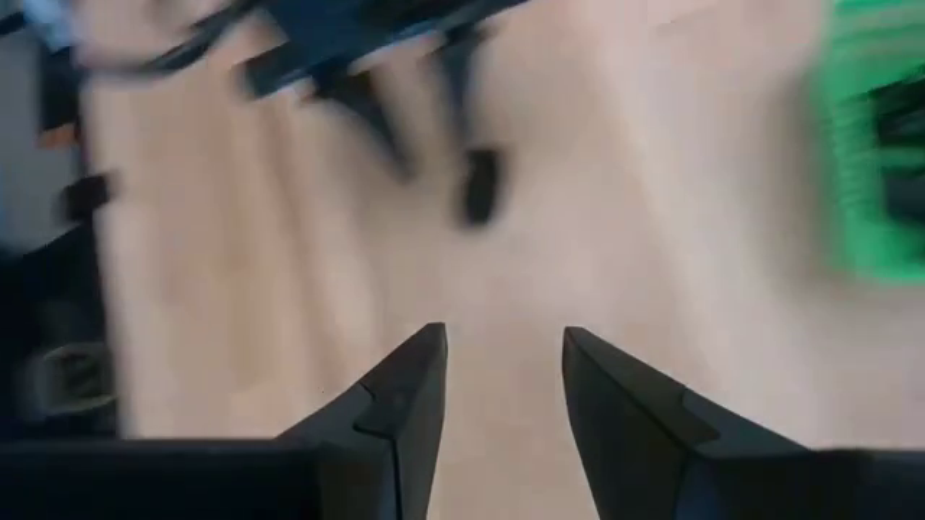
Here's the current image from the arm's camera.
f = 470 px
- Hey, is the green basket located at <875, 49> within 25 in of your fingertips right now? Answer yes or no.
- Yes.
